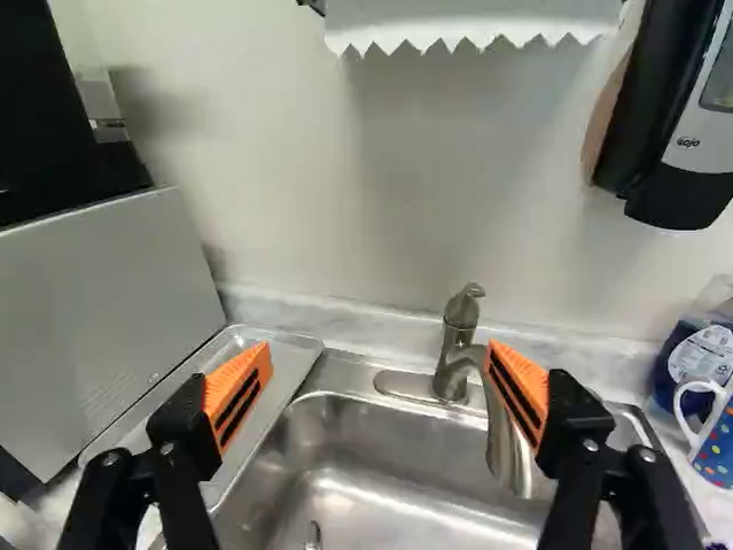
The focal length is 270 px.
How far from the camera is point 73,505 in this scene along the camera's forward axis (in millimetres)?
84

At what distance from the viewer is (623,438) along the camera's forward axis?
37.5 centimetres

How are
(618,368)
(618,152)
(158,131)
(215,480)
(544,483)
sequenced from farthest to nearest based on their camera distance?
(158,131), (618,368), (215,480), (618,152), (544,483)

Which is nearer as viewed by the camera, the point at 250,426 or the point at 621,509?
the point at 621,509

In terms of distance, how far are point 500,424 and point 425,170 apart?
0.342 m

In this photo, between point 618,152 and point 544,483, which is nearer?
point 544,483

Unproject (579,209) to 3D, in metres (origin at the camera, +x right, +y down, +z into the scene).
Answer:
(0.299, -0.092, 0.374)

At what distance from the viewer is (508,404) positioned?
145 mm

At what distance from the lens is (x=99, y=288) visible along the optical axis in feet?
1.222

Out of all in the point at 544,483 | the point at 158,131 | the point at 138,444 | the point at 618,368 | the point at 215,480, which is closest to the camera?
the point at 544,483

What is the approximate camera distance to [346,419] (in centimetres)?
48.1

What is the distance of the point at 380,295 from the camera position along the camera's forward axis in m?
0.537

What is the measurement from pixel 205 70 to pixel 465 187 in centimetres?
43.8

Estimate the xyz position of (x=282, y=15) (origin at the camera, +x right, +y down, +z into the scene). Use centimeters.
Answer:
(-11.2, -34.6, 37.6)

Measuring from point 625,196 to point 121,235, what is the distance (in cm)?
64.7

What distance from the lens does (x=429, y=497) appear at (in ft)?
1.543

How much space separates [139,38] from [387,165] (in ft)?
1.461

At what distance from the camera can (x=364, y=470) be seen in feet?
1.659

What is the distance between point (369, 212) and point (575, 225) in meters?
0.308

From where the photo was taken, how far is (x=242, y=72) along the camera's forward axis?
42.5cm

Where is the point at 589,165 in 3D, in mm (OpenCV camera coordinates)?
(291, -143, 350)

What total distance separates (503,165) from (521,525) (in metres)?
0.576
